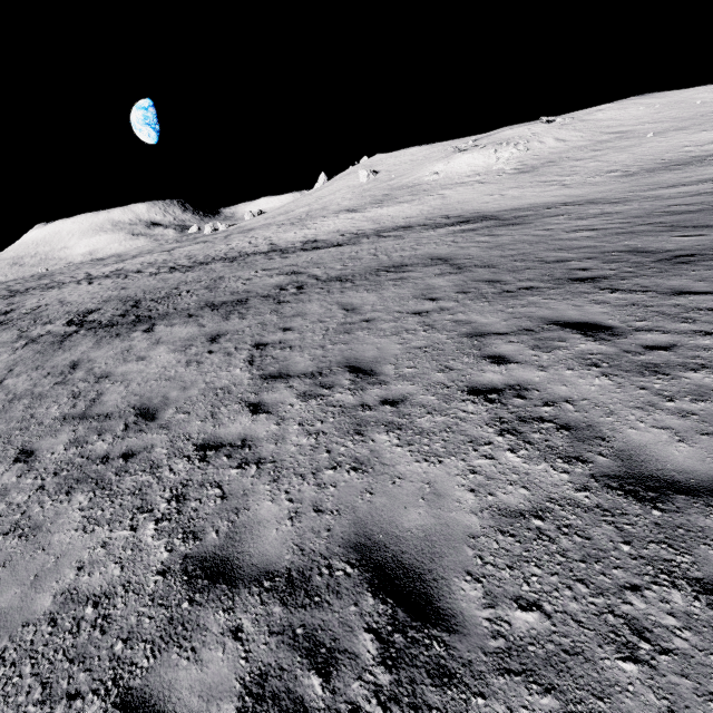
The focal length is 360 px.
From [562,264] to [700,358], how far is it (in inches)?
248

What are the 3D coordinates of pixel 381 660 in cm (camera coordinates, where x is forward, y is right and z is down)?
(243, 17, 207)

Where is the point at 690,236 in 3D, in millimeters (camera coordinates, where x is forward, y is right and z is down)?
(10570, 9893, -3551)

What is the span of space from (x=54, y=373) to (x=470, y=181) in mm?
43064

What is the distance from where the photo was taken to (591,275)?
9.08 metres

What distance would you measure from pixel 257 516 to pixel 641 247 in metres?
12.5

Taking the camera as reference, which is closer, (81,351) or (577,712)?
(577,712)

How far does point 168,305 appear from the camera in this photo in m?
16.4

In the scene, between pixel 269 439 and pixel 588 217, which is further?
pixel 588 217

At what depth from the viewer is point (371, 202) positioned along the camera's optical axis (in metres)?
45.7

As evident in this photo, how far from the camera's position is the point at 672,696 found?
1992 millimetres

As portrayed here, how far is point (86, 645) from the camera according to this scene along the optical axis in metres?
2.94

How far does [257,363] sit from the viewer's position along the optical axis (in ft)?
26.0

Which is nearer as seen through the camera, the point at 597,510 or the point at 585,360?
the point at 597,510

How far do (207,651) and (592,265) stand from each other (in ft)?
37.6

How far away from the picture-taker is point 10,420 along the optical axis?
767 cm

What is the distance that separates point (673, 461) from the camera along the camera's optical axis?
347 centimetres

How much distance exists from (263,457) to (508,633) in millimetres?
3339

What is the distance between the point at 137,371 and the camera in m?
8.99

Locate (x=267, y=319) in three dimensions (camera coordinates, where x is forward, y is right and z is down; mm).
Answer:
(11125, -2764, -1165)

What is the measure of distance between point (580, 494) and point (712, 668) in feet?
4.54

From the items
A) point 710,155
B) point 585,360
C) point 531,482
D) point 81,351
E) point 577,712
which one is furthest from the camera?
point 710,155

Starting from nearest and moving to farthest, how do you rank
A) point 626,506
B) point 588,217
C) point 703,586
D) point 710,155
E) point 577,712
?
point 577,712, point 703,586, point 626,506, point 588,217, point 710,155
